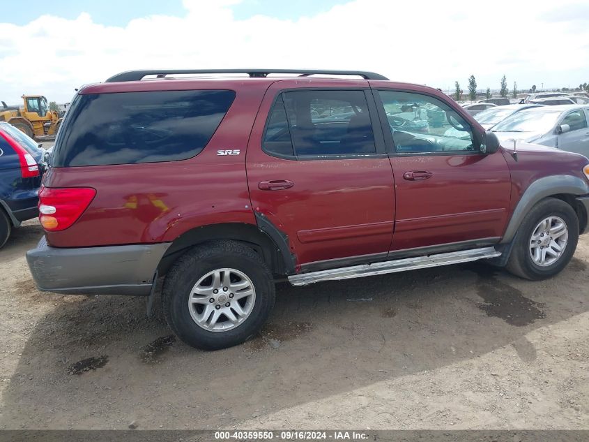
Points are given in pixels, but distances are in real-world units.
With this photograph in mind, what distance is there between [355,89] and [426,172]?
88cm

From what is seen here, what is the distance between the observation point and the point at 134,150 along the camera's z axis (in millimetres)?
3102

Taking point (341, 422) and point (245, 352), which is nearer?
point (341, 422)

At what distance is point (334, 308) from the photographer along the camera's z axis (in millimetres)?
4039

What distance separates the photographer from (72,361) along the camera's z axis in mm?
3318

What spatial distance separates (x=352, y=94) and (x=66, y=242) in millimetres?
2365

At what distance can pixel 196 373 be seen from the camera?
3.13m

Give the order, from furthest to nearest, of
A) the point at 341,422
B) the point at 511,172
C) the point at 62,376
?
1. the point at 511,172
2. the point at 62,376
3. the point at 341,422

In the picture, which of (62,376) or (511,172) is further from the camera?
(511,172)

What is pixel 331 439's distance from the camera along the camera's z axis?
2479 mm

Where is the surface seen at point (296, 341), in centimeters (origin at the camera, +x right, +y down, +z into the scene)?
(2, 92, 351)

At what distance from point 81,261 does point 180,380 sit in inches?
40.4

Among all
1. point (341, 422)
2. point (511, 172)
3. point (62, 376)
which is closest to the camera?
point (341, 422)

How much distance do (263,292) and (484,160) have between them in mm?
2212

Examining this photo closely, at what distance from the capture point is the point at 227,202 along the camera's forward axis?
125 inches

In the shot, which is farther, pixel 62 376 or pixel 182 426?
pixel 62 376

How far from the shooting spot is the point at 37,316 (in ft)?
13.2

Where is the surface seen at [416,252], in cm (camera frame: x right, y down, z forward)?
(105, 27, 393)

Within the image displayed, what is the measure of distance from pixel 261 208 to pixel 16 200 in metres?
4.25

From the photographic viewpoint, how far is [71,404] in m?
2.84

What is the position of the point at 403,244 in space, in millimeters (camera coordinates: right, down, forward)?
(917, 193, 3842)

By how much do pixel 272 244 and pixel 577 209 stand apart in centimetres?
319

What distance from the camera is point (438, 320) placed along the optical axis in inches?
149
